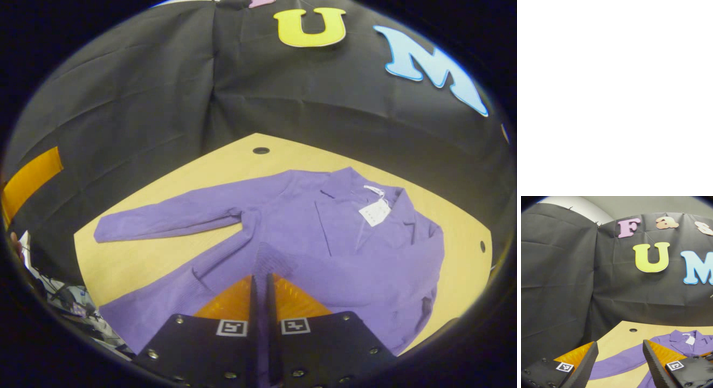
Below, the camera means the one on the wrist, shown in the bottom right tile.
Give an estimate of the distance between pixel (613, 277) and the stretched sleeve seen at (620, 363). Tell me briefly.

Somewhere around 90.5 cm.

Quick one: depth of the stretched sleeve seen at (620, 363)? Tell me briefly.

31.6 cm.

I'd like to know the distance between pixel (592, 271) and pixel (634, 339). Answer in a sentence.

It's about 102.3 cm.

